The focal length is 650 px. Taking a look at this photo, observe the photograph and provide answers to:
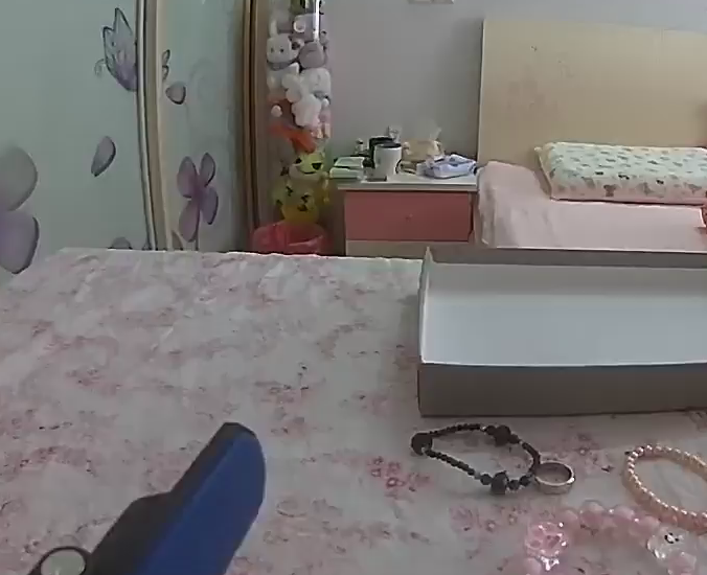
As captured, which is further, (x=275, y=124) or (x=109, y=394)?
(x=275, y=124)

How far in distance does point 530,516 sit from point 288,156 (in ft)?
7.058

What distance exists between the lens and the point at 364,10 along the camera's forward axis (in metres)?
2.265

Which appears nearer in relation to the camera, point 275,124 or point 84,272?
point 84,272

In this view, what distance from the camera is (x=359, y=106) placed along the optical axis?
7.859 ft

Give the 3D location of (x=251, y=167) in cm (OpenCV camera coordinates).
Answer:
(-41.2, -45.6, 248.0)

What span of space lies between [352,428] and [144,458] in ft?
0.396

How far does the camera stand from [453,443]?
1.128 feet

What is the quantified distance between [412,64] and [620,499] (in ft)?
7.333

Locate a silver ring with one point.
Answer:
(553, 480)

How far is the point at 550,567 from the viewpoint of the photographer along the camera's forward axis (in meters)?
0.249

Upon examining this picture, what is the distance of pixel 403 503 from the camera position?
0.300m

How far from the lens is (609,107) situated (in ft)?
7.153

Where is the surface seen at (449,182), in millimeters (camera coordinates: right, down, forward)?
(316, -351, 2114)

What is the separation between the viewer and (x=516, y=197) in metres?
1.924

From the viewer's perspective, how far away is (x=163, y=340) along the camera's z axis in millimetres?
469

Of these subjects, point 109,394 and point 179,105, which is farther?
point 179,105

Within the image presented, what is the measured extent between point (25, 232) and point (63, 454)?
3.136 feet
